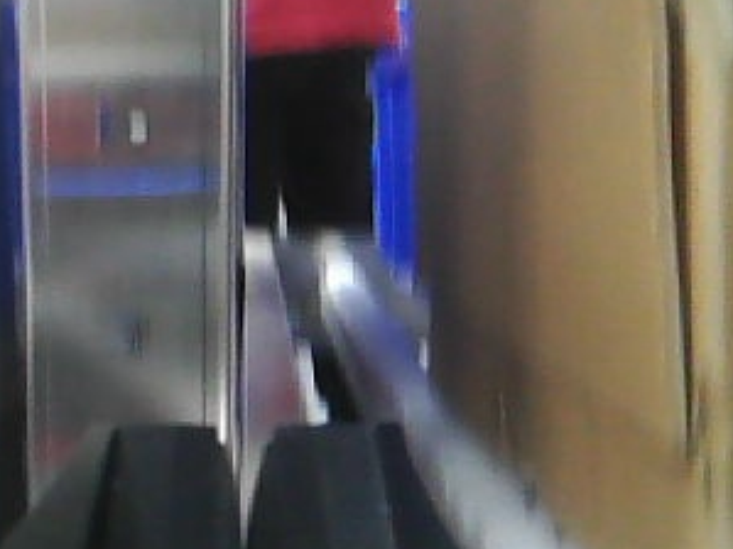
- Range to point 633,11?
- 295 mm
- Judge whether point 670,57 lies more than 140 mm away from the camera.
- yes
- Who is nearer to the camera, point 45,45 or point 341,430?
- point 341,430
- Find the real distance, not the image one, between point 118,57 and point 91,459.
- 172 mm
